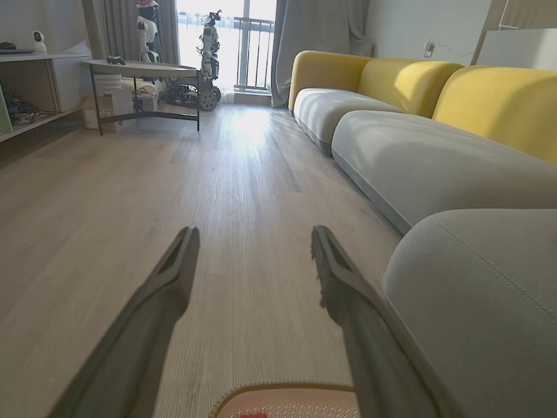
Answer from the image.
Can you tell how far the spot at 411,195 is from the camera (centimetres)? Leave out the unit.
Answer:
102
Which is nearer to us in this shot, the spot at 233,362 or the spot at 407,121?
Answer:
spot at 233,362
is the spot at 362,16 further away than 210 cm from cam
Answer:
yes
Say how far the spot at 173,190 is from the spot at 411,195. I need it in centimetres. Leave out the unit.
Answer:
99
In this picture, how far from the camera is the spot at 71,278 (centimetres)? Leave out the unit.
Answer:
77
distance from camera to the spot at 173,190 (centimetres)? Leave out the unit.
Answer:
130
